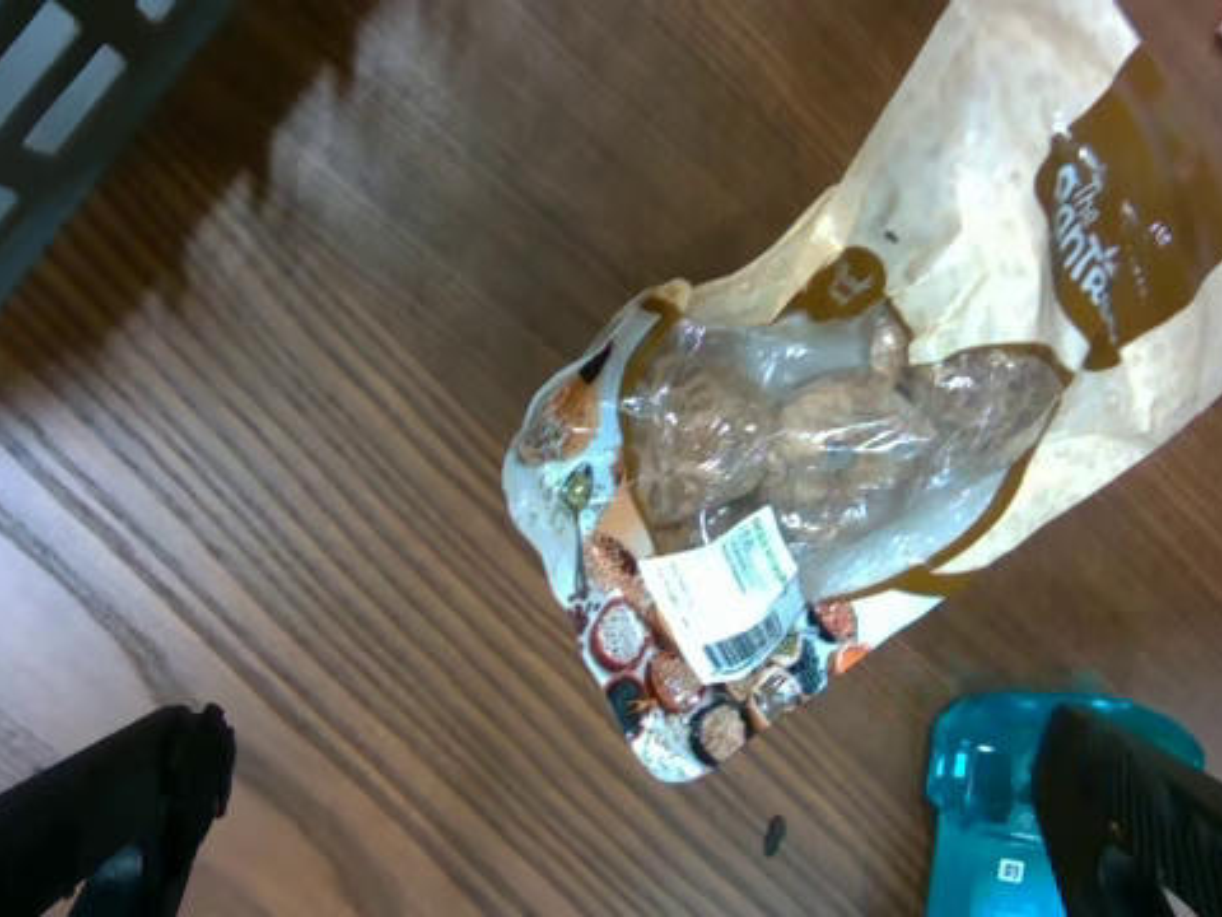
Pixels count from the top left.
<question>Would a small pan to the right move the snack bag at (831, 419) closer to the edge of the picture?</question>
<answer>No.</answer>
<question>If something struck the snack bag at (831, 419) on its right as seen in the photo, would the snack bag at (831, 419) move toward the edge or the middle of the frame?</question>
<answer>The middle.</answer>
